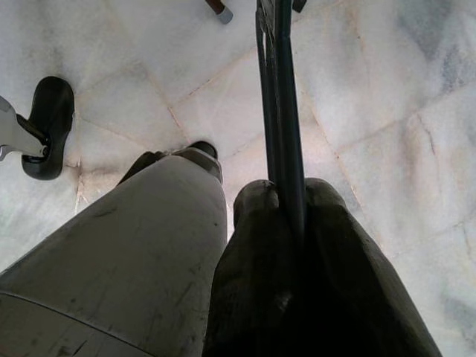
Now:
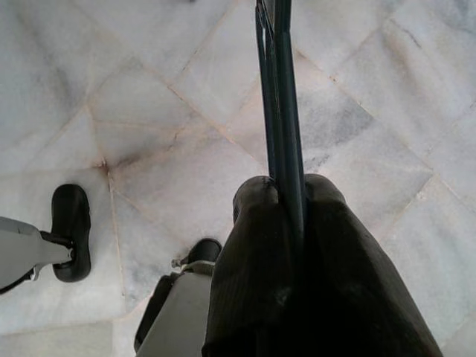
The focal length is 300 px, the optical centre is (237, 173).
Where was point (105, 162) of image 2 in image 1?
[80, 164]
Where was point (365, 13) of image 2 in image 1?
[396, 100]
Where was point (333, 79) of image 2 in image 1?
[337, 156]
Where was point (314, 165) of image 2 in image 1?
hidden
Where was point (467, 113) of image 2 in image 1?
[448, 230]
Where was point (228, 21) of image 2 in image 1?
[254, 59]
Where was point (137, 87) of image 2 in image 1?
[136, 97]
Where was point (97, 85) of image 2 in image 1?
[93, 80]
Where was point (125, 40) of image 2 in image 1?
[137, 42]
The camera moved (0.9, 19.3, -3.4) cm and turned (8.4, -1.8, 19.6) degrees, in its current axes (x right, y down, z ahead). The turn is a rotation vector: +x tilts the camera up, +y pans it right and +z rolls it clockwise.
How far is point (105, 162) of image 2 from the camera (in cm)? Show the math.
In image 1: (80, 164)
Lens distortion: small
Corrected for the turn = (80, 164) rotated by (-8.4, 1.8, -19.6) degrees = (102, 259)
Disparity in y = 259 - 162 = 97 px
Pixels from centre = 259 - 173 = 86 px
Depth = (focal length × move down - pixels from centre × move ahead) / disparity = (300 × 19.3 - 86 × (-3.4)) / 97 = (5790 - (-292.4)) / 97 = 6082.4 / 97 = 62.7 cm
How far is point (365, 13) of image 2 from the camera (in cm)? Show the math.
In image 1: (396, 100)
Lens distortion: small
Corrected for the turn = (396, 100) rotated by (-8.4, 1.8, -19.6) degrees = (376, 95)
Disparity in y = 95 - 13 = 82 px
Pixels from centre = 95 - 173 = -78 px
Depth = (focal length × move down - pixels from centre × move ahead) / disparity = (300 × 19.3 - (-78) × (-3.4)) / 82 = (5790 - 265.2) / 82 = 5524.8 / 82 = 67.4 cm
